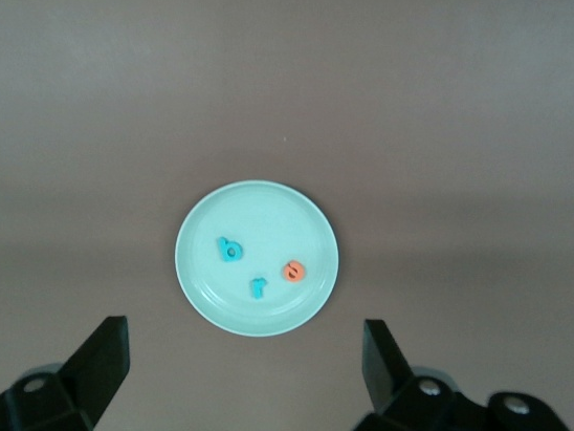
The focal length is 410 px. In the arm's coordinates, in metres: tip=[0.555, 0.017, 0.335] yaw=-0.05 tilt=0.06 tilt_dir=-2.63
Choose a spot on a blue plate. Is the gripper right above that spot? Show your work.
Blue plate: at (248, 227)
Where the gripper would land: (279, 190)
Error right in the picture: about -0.039 m
Error up in the picture: about -0.048 m
Picture right, in the arm's axes = (cos(yaw), sin(yaw)) = (cos(-0.05), sin(-0.05)) = (0.999, -0.050)
Picture up, in the arm's axes = (-sin(yaw), cos(yaw)) = (0.050, 0.999)
Move = error right * picture right + error up * picture up = -0.039 * (0.999, -0.050) + (-0.048) * (0.050, 0.999) = (-0.041, -0.046) m
New position = tip + move = (0.555, 0.017) + (-0.041, -0.046) = (0.514, -0.029) m
Length of the move = sqrt((-0.041)^2 + (-0.046)^2) = 0.062 m
Lined up (within 0.02 m)? 0.062 >= 0.02, so no
